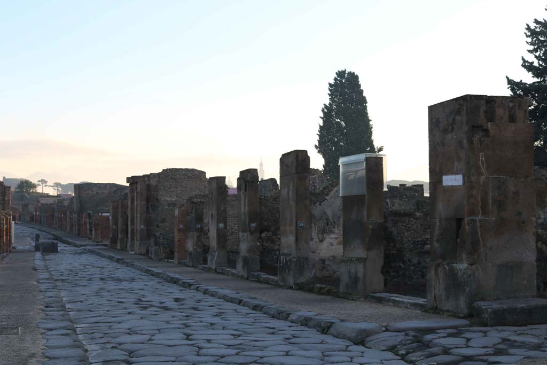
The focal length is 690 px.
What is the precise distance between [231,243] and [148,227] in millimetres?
6081

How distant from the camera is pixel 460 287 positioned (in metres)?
7.36

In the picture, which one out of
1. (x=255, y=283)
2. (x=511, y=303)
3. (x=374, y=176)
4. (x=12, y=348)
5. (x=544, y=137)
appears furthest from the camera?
(x=544, y=137)

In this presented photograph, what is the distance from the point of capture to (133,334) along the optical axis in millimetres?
6883

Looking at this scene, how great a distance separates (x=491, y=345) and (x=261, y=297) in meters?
4.84

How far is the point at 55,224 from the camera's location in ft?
194

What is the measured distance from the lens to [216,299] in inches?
412

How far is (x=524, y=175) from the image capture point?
7668 mm

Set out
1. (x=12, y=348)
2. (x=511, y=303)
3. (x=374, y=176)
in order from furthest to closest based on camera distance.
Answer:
(x=374, y=176) → (x=511, y=303) → (x=12, y=348)

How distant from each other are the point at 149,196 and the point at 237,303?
58.8 feet

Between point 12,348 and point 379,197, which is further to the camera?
point 379,197

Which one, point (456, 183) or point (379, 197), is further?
point (379, 197)

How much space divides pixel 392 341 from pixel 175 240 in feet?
47.1

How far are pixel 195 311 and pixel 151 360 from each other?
3.36 meters

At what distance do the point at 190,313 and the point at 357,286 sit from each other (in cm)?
245

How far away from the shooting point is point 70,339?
634 cm

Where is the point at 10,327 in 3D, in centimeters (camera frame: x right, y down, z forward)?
(-266, 147, 699)

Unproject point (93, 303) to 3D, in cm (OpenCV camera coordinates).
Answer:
(-252, 170, 970)

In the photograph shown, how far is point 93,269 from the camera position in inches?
678

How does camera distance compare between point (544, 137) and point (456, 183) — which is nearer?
point (456, 183)

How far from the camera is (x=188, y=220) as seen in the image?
19.9 m

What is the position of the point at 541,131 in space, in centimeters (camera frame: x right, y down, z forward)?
(1037, -198, 2672)

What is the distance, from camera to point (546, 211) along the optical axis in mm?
15039
